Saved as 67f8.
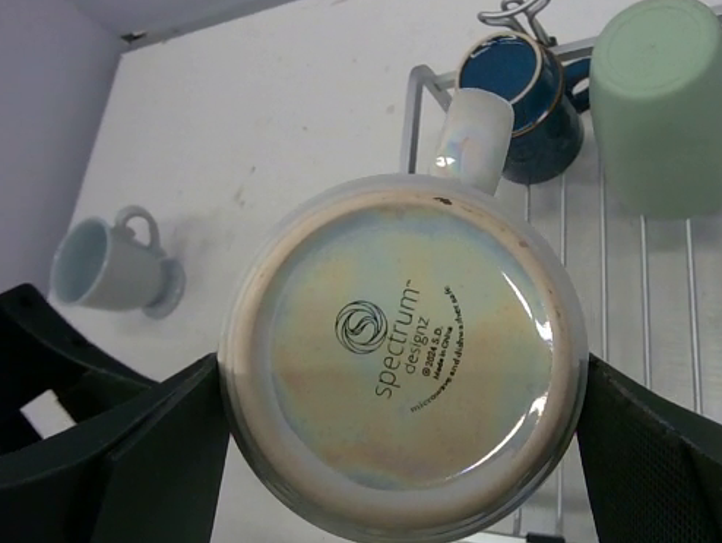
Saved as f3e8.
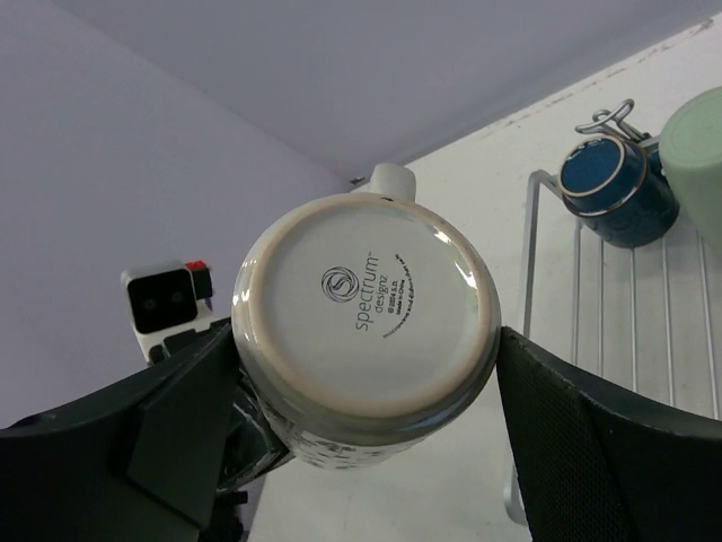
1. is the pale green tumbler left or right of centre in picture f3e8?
Right
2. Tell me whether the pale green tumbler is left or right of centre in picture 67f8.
Right
